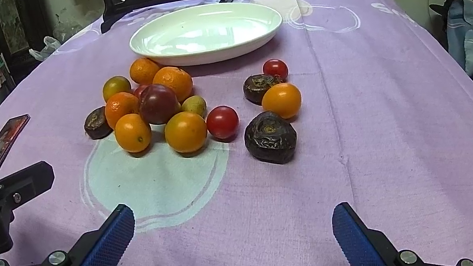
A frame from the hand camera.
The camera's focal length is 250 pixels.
Find which of the white oval plate located at (203, 34) and the red tomato located at (223, 121) lies farther from the camera.
A: the red tomato B: the white oval plate
B
Give me the width of the red tomato located at (223, 121), please.
A: 2.8 centimetres B: 1.5 centimetres
A
Compared to 9 centimetres, is the orange located at (185, 132) wider?
A: Yes B: No
B
